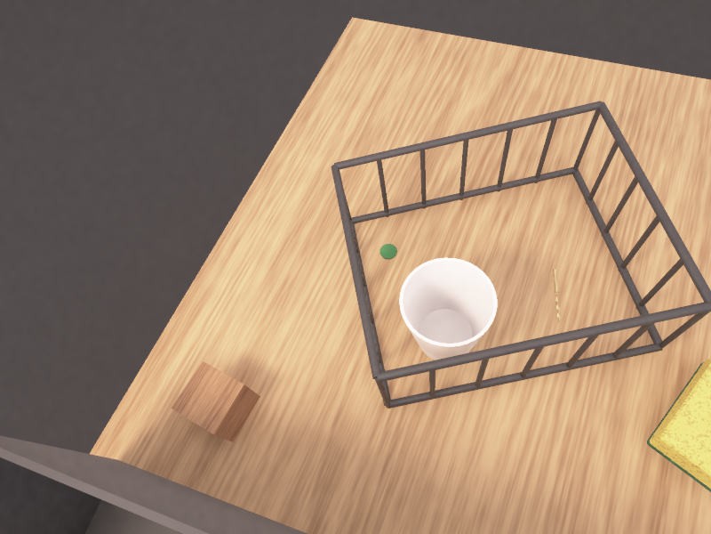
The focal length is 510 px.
Prompt: What's the depth to the coin at 388,251 (inches)?
Response: Maybe 23.9 inches.

Prompt: Not the pixel distance, the real one: how far is the block at 216,401 from the coin at 388,251 (inches)?
Response: I'd say 10.1 inches.

Prompt: Range to the spot at 50,498 (inches)?
Response: That's 17.9 inches.

Prompt: Need the closer of the spot at 166,481 and the spot at 143,70 to the camera.
Response: The spot at 166,481 is in front.

Prompt: Which is at less depth: the cup at 447,306 or the spot at 28,391?
Response: The cup at 447,306, I think.

